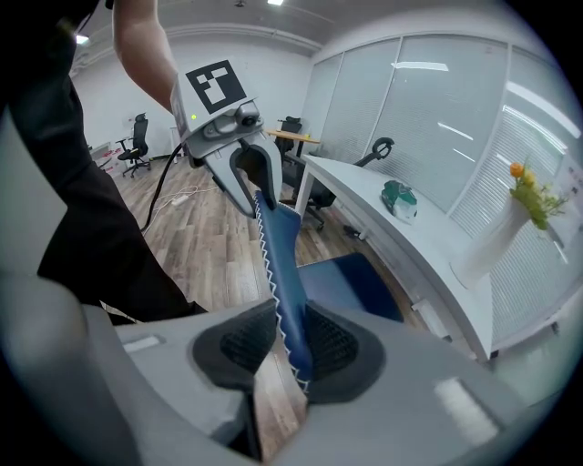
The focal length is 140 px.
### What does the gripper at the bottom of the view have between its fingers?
Blue material with a white zigzag edge

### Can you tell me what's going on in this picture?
In an office with a wood-look floor, two grippers, one of them held by a person, are at either end of a piece of blue material with a white zigzag edge.

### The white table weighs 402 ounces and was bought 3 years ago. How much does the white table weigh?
The white table weighs 402 ounces.

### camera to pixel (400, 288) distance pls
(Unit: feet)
4

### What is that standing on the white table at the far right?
A white vase of flowers

